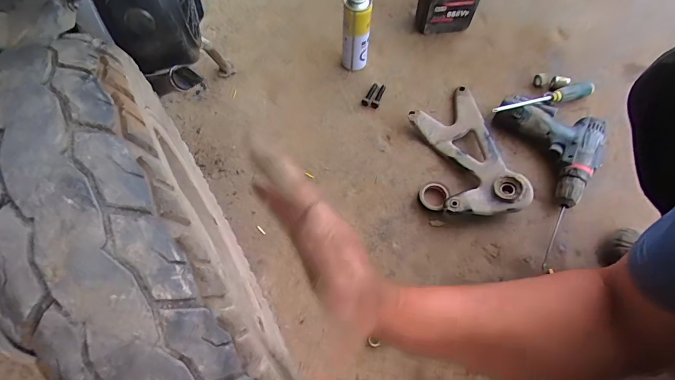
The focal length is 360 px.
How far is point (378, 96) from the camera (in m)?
0.72
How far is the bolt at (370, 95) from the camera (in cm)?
73.0
